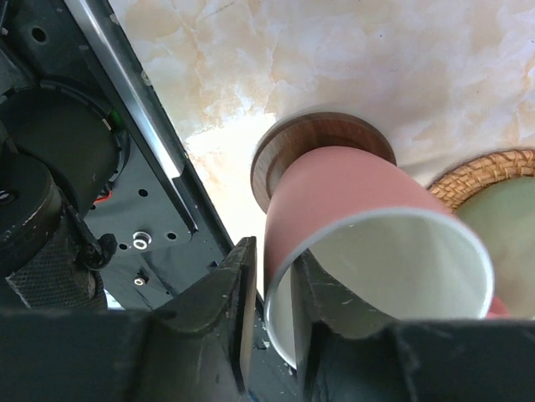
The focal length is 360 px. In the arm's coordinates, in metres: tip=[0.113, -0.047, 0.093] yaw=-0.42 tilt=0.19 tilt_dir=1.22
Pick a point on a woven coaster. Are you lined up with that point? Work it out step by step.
Woven coaster: pixel (494, 167)
Spot straight below the gripper: (272, 148)
Gap right in the picture ≈ 0.133 m
Gap up in the picture ≈ -0.011 m
Picture right, in the arm's axes = (cos(yaw), sin(yaw)) = (cos(-0.42), sin(-0.42)) = (0.913, -0.408)
Picture up, in the arm's axes = (-sin(yaw), cos(yaw)) = (0.408, 0.913)
Move = gap right × picture right + gap up × picture up = 0.133 × (0.913, -0.408) + (-0.011) × (0.408, 0.913) = (0.117, -0.064) m
Goal = tip + move = (0.113, -0.047) + (0.117, -0.064) = (0.230, -0.111) m
Distance to move = √(0.117² + (-0.064)²) = 0.133 m
Lined up (within 0.02 m)? 0.133 ≥ 0.02, so no
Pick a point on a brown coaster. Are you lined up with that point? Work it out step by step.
Brown coaster: pixel (317, 130)
Spot straight below the gripper: (272, 148)
Gap right in the picture ≈ 0.025 m
Gap up in the picture ≈ 0.012 m
Picture right, in the arm's axes = (cos(yaw), sin(yaw)) = (cos(-0.42), sin(-0.42)) = (0.913, -0.408)
Picture up, in the arm's axes = (-sin(yaw), cos(yaw)) = (0.408, 0.913)
Move = gap right × picture right + gap up × picture up = 0.025 × (0.913, -0.408) + 0.012 × (0.408, 0.913) = (0.028, 0.001) m
Goal = tip + move = (0.113, -0.047) + (0.028, 0.001) = (0.141, -0.046) m
Distance to move = √(0.028² + 0.001²) = 0.028 m
Lined up (within 0.02 m)? 0.028 ≥ 0.02, so no
